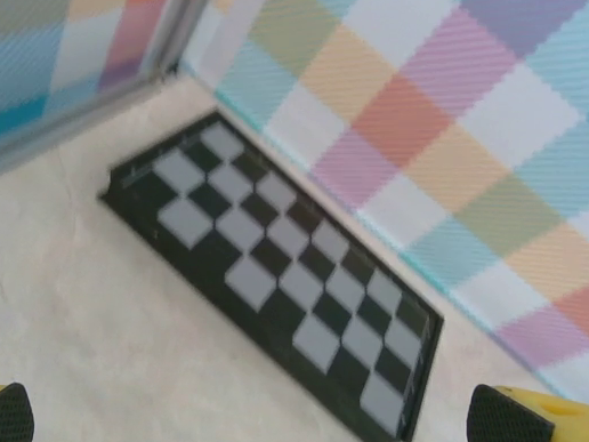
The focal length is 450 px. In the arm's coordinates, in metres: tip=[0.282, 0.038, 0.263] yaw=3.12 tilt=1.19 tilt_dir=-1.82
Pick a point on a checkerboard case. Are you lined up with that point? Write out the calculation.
Checkerboard case: at (253, 243)
Where the gripper would land, going straight down: below the image
Error right in the image ≈ 0.125 m
Error up in the image ≈ 0.233 m
Image right, in the arm's axes = (cos(yaw), sin(yaw)) = (cos(3.12), sin(3.12)) = (-1.000, 0.022)
Image up, in the arm's axes = (-sin(yaw), cos(yaw)) = (-0.022, -1.000)
Move = error right × image right + error up × image up = 0.125 × (-1.000, 0.022) + 0.233 × (-0.022, -1.000) = (-0.130, -0.230) m
Target = tip + move = (0.282, 0.038) + (-0.130, -0.230) = (0.152, -0.192) m
Distance to move = √((-0.130)² + (-0.230)²) = 0.264 m
Lined up (within 0.02 m)? 0.264 ≥ 0.02, so no
